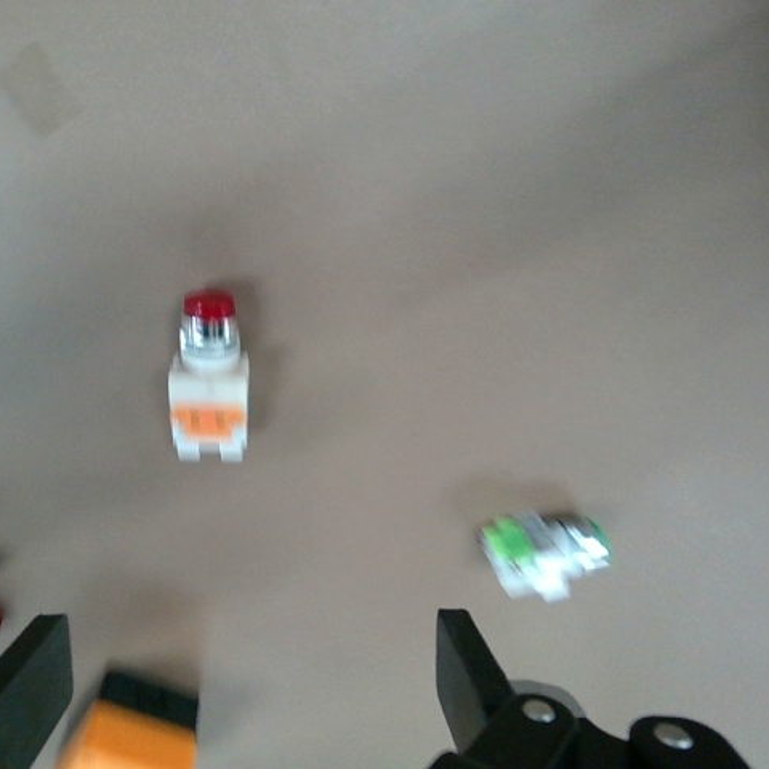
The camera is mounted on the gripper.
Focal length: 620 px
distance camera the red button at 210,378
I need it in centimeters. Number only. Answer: 28.7
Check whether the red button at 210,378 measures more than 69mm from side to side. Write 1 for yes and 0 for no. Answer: 0
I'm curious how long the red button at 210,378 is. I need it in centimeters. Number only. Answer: 8.0
